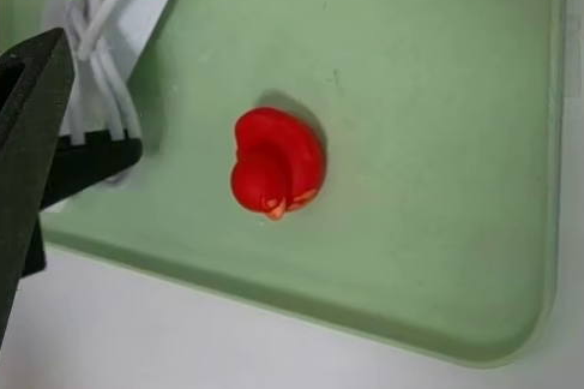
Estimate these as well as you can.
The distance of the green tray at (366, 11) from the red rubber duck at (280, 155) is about 0.075 meters.
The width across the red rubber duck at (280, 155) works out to 0.040 meters.
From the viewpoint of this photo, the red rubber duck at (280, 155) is 0.351 meters away.
